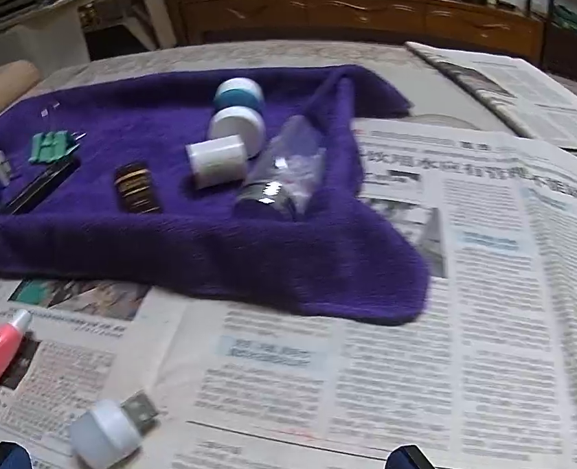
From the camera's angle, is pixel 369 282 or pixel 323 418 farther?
pixel 369 282

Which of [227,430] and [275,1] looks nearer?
[227,430]

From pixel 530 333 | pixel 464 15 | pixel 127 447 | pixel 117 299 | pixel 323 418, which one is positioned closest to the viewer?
pixel 127 447

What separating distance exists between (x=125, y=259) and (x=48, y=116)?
0.890 ft

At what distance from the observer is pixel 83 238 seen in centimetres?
19.7

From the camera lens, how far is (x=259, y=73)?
0.34m

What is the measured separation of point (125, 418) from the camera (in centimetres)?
13.3

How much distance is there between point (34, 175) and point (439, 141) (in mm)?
325

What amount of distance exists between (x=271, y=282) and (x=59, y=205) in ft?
0.57

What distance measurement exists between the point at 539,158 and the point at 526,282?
147mm

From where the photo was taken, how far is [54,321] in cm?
19.1

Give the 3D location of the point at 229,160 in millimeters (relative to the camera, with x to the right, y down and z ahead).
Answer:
(-33, -45, 248)

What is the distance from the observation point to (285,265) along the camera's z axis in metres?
0.18

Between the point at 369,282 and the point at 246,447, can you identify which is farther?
the point at 369,282

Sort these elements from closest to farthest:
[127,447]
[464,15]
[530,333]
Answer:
[127,447] → [530,333] → [464,15]

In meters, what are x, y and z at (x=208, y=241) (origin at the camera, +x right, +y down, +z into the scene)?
(-0.035, 0.003, 0.185)

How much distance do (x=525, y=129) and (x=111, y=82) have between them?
376mm

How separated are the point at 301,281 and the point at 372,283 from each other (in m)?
0.03

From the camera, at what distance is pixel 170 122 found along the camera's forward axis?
345mm

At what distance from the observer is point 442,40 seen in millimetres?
1832

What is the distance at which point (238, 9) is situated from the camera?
189.2 centimetres

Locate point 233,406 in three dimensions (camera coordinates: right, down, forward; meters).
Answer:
(-0.021, 0.068, 0.157)

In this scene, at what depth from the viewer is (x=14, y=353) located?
177 mm
